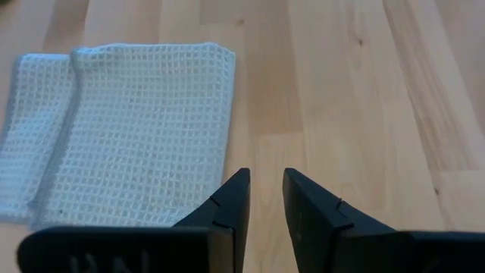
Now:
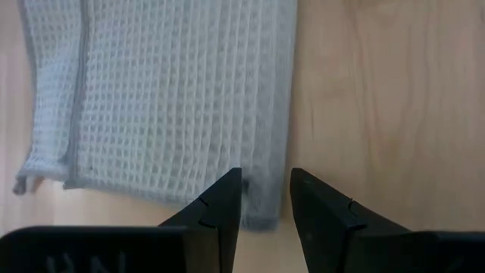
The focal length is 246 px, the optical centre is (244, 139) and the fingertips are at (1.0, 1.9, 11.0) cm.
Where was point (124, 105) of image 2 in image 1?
[103, 164]
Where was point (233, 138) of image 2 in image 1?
[188, 198]
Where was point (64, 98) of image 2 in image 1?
[40, 152]
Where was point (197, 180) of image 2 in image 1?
[159, 223]
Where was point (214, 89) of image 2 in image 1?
[177, 165]
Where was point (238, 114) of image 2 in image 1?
[192, 183]
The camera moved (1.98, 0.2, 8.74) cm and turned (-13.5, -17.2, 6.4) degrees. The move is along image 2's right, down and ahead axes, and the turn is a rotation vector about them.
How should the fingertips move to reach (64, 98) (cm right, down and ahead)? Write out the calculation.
In image 1: (40, 152)
Lens distortion: small
Without the rotation = (40, 152) rotated by (13.5, 17.2, -6.4) degrees = (141, 111)
Shift in x = 141 - 64 = 77 px
Pixels from centre = 141 - 244 = -103 px
Depth = (focal length * move right - pixels from centre * move ahead) / shift = (246 * 1.98 - (-103) * 8.74) / 77 = (487.08 - (-900.22)) / 77 = 1387.3 / 77 = 18.0 cm
Right of the camera ~ -13.3 cm
Down from the camera ~ -3.0 cm
From the fingertips = (right, down, depth) - fingertips = (-13.3, -3.0, 18.0) - (1.0, 1.9, 11.0) = (-14.3, -4.9, 7.0) cm
Between the fingers? no
